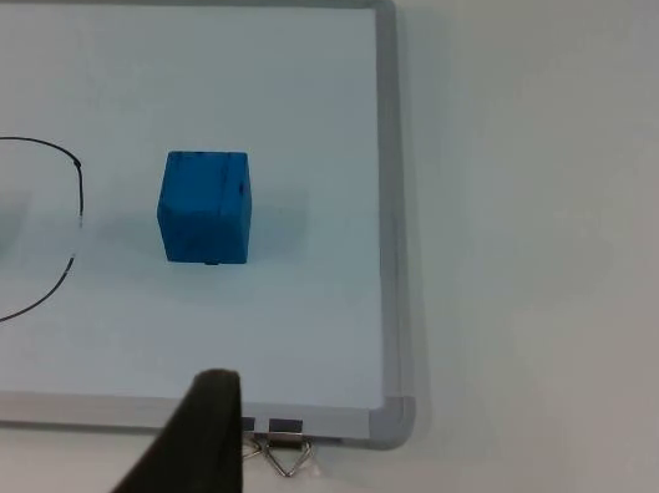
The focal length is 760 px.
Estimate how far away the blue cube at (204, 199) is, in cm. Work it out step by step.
True size ≈ 6.8 cm
Edges: (203, 263), (205, 152)
Size in pixels = √((205 − 203)² + (263 − 152)²) = 111 px
Depth = focal length × true size / size in pixels = 760 × 6.8 / 111 = 46.6 cm
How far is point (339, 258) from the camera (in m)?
0.47
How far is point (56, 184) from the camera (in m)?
0.52
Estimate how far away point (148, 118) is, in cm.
55.6
